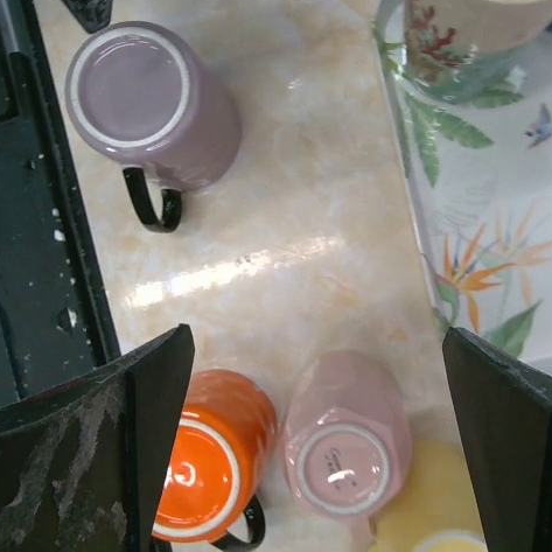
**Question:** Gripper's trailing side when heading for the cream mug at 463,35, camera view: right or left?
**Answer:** left

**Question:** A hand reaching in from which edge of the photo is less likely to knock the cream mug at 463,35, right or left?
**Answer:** left

